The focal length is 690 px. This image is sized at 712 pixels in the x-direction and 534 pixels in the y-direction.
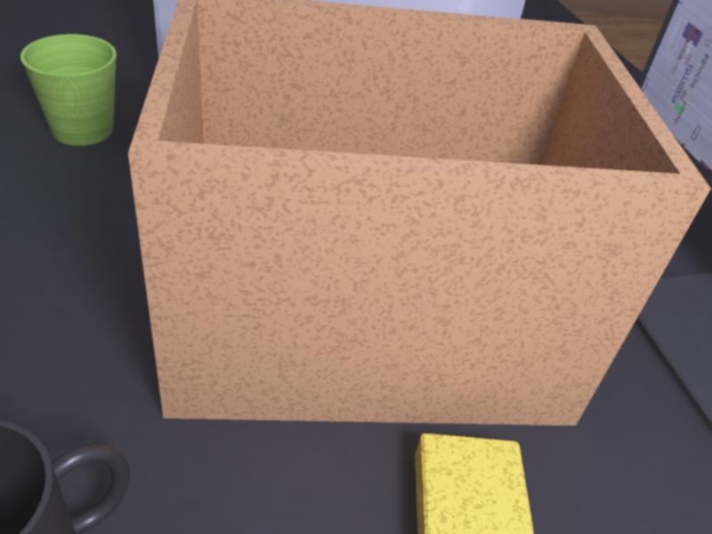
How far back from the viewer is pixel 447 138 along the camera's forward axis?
0.559 m

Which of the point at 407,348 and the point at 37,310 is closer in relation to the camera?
the point at 407,348

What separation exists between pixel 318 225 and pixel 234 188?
0.049 m

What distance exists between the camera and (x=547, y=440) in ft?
1.654

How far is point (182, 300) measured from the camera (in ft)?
1.324

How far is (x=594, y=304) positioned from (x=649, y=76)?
0.357 meters

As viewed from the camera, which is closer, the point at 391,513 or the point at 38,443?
the point at 38,443

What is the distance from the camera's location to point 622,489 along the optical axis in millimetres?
481

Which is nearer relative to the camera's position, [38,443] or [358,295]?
[38,443]

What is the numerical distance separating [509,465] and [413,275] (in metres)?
0.148

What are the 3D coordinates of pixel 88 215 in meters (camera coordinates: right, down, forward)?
(-0.242, -0.046, 0.627)

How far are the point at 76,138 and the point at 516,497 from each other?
0.536 meters

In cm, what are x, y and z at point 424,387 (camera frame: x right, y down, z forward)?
(4.7, 8.3, 47.4)

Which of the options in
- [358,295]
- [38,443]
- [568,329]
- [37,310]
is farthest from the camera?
[37,310]

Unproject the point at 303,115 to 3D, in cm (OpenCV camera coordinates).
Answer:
(-4.0, -11.8, 53.8)

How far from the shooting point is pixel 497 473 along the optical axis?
1.453ft

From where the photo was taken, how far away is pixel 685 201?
0.373 metres

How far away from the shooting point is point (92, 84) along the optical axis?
655 mm

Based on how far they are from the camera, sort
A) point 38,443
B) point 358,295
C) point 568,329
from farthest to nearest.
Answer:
point 568,329 > point 358,295 > point 38,443

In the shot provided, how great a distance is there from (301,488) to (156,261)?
181mm

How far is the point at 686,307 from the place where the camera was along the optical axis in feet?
2.007

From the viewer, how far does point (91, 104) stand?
0.671 meters

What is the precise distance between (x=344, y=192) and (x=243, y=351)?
0.139 meters
